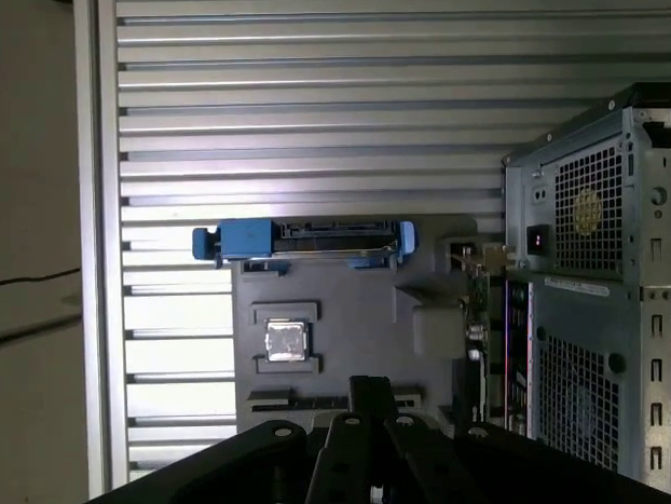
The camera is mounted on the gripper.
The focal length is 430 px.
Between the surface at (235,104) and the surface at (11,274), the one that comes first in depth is the surface at (235,104).
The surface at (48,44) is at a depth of 1.175 m.
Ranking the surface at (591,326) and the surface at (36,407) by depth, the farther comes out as the surface at (36,407).
